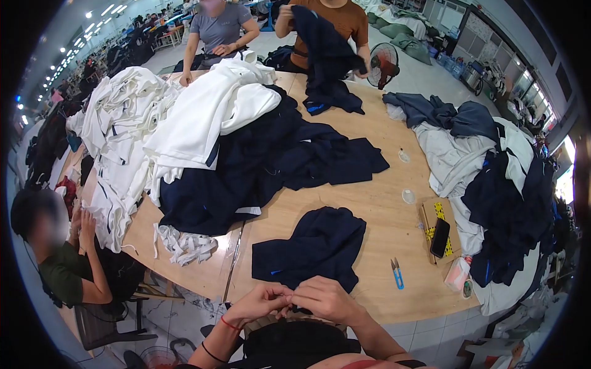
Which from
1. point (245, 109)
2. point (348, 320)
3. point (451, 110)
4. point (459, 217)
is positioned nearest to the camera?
point (348, 320)

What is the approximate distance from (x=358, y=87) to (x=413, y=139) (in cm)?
44.7

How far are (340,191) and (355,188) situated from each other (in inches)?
2.41

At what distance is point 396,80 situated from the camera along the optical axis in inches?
101.90

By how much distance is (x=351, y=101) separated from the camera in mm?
864

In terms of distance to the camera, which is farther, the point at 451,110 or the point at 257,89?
the point at 451,110

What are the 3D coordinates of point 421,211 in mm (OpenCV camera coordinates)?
(509, 110, 646)

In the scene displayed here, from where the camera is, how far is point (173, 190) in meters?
0.514

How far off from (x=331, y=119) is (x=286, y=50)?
1386mm

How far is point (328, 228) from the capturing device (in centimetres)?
57.0

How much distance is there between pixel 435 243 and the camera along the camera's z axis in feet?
1.835

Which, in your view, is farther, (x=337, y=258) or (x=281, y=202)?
(x=281, y=202)

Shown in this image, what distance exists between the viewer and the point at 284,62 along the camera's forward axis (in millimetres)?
1685

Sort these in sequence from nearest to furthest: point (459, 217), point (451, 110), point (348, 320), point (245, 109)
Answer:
point (348, 320) < point (245, 109) < point (459, 217) < point (451, 110)

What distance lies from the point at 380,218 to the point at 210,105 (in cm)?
69.1

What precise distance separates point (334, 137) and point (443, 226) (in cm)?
58.4

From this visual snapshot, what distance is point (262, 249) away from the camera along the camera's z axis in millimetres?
576

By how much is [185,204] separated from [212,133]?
0.236 meters

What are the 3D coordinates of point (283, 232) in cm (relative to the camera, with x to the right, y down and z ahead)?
(-3.8, 15.3, 60.1)

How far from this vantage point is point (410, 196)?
686mm

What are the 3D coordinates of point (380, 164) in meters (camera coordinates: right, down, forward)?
(0.350, -0.082, 0.727)

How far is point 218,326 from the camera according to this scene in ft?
0.999

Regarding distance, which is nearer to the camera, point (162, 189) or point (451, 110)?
point (162, 189)
